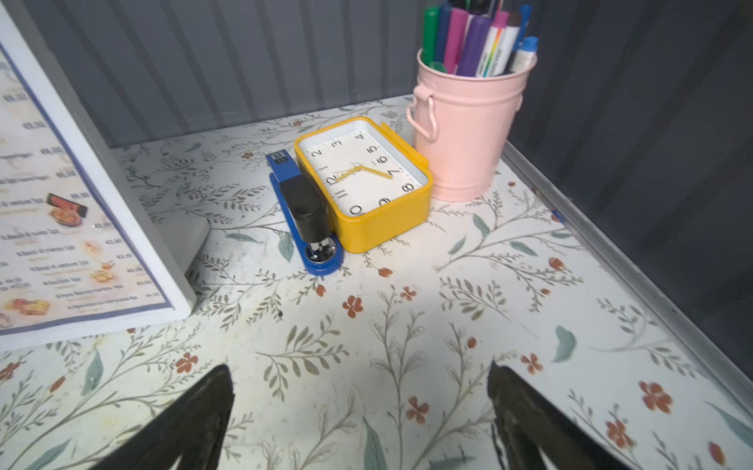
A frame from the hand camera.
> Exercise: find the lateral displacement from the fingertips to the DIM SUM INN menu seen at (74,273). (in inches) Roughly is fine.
Left: 8in.
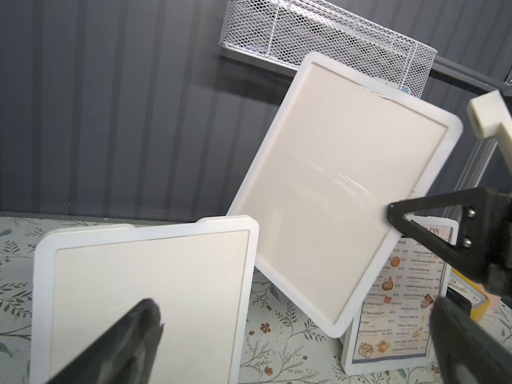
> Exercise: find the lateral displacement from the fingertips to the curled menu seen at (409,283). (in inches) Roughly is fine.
Right: 7in.
